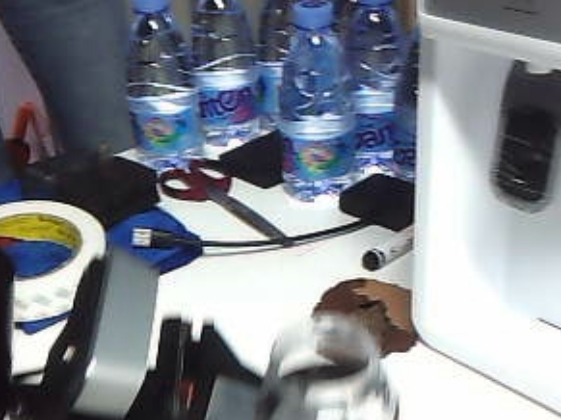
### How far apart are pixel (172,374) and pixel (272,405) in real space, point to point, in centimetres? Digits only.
5.8

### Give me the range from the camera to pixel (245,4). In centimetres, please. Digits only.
227.8

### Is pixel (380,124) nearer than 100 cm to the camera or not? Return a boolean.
True

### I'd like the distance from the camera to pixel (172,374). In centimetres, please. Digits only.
40.1

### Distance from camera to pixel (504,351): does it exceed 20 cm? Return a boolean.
True

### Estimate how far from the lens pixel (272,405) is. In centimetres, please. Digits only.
36.8

